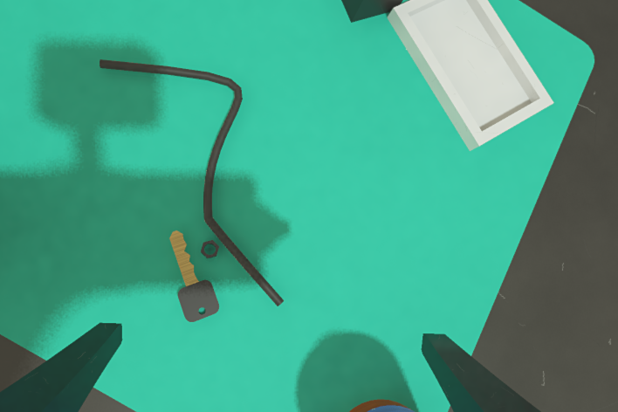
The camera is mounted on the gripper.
How far away along the pointing direction is the surface at (30, 138) from the gripper fingertips (mm)?
136

Which side of the fingers is the key on, and how far over (mm)? Positive means left.
+47

Which horizontal and vertical shift centers the end effector on the tray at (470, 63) (mm)? Use signs: + is left and up.
[-137, +104]

By how much should the gripper move forward to bring its tips level with the tray (mm)?
201

Quick one: gripper-relative move to the surface at (411, 204), all three components (mm)? Count left and up and forward as positive.
[-88, +10, +158]

